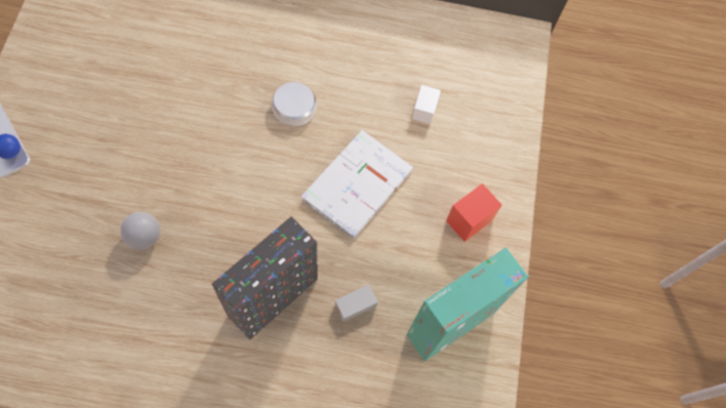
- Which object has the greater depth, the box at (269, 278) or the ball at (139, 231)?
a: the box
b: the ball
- b
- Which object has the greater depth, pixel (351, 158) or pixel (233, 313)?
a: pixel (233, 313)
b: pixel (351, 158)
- b
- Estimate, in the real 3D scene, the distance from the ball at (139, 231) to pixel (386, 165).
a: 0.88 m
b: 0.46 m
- b
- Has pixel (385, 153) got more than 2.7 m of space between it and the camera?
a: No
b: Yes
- a
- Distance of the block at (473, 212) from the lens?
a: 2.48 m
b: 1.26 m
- b
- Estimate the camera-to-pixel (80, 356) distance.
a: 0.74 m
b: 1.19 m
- b
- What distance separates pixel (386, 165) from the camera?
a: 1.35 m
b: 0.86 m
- a
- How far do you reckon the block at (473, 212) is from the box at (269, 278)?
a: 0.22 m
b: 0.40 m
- b
